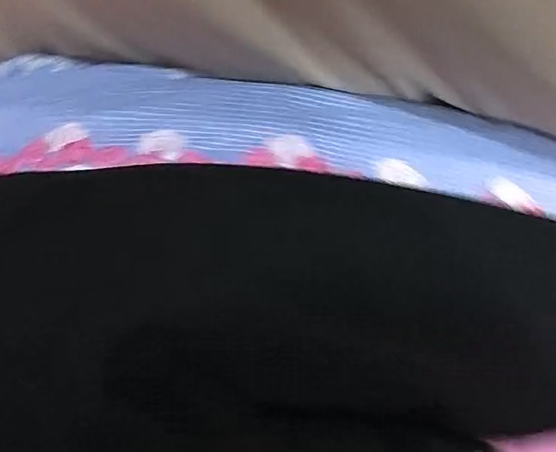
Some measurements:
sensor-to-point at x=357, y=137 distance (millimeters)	417
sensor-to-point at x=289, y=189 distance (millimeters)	308
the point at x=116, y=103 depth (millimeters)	412
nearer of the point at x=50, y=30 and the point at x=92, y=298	point at x=92, y=298
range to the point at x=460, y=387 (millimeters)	239
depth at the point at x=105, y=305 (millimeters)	249
